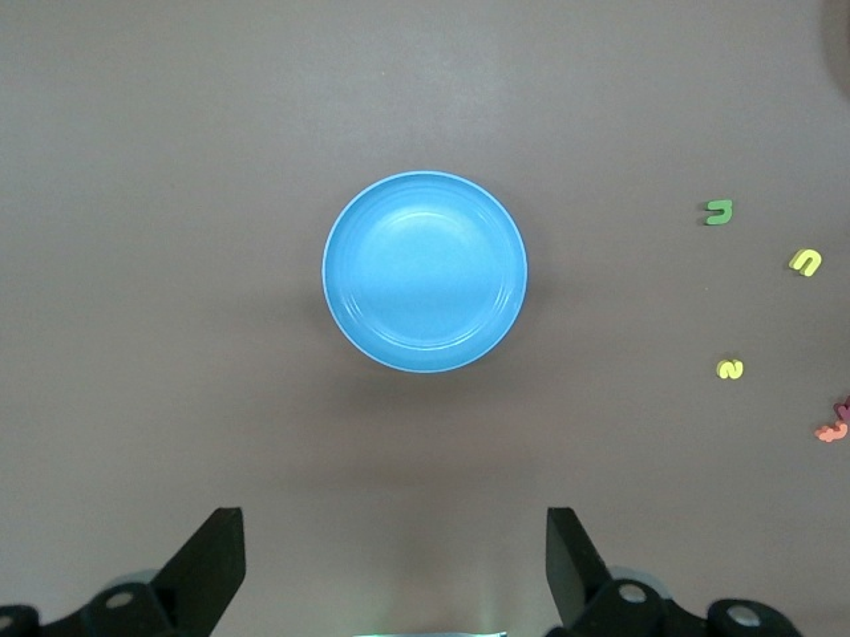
Query: Any idea how wide the blue plate at (423, 268) is?
(A) 160.5 centimetres
(B) 39.5 centimetres
(C) 79.6 centimetres
(D) 19.6 centimetres
Result: D
Query: Depth reading at the blue plate at (423, 268)?
(A) 51.3 centimetres
(B) 32.5 centimetres
(C) 20.6 centimetres
Result: A
